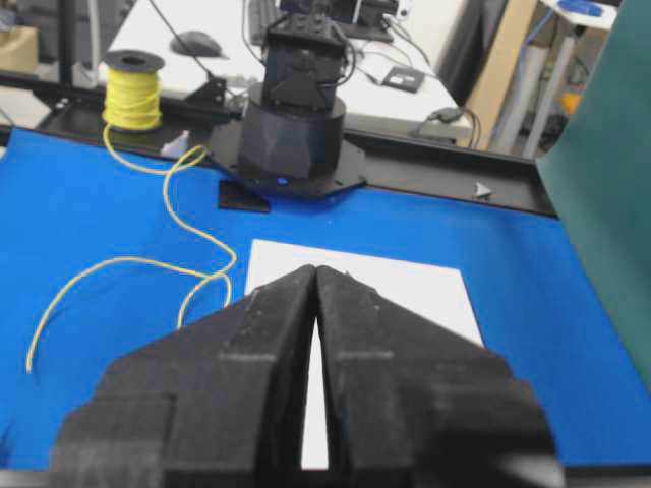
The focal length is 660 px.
Prompt: Is the yellow spool small enough across to fit a 12 cm opening?
Response: yes

Prompt: The yellow spool, length end to end? Use centimetres. Number only.
Response: 10.4

Prompt: depth from camera for the yellow spool
Use centimetres. Number only.
Response: 81.5

